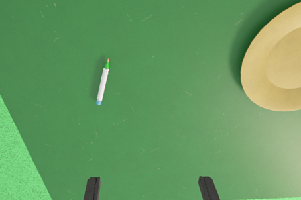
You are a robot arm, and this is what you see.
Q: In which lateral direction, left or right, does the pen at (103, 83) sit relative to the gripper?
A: Left.
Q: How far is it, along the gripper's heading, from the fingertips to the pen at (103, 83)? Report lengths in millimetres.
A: 301 millimetres.
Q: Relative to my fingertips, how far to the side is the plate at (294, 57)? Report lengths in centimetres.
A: Right by 29.4 centimetres.
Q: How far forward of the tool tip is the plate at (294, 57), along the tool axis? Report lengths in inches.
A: 11.9 inches.
